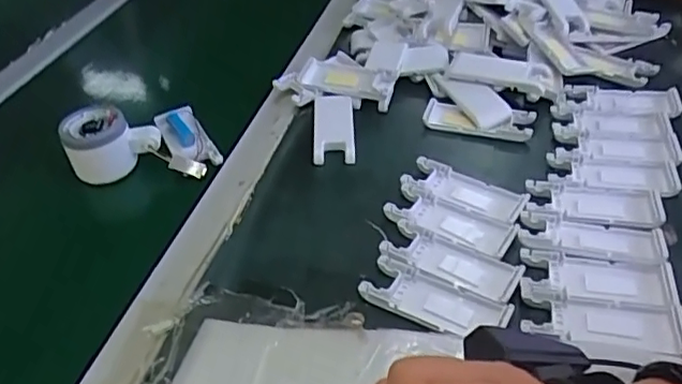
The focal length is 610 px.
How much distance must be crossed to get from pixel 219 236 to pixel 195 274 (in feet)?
0.144

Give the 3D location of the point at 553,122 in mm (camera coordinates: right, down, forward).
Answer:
(203, -66, 580)

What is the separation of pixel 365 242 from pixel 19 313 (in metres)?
0.349

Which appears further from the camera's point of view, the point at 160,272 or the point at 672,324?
the point at 160,272

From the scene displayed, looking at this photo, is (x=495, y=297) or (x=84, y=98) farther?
(x=84, y=98)

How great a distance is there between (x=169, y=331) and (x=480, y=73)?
0.395 m

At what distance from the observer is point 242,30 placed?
1308 millimetres

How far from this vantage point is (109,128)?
0.549 meters

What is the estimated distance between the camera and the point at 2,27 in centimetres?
132.5

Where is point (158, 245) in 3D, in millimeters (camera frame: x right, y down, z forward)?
(-186, 54, 617)

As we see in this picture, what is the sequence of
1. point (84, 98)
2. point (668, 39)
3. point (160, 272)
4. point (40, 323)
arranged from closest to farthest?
point (160, 272), point (40, 323), point (668, 39), point (84, 98)

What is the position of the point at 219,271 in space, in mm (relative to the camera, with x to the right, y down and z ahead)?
(-95, 62, 473)

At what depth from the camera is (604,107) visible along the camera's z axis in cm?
60.4

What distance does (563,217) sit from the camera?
492 mm

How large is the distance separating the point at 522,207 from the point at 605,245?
0.068 metres

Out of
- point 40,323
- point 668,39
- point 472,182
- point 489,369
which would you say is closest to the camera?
point 489,369

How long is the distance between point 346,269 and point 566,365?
0.188m

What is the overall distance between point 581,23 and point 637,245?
32.4 cm

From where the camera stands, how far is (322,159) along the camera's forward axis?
1.869 ft

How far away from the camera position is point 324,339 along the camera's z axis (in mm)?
414

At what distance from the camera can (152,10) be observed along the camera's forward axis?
4.261 feet

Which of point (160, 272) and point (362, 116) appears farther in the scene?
point (362, 116)

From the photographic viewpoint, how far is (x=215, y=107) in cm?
150.2
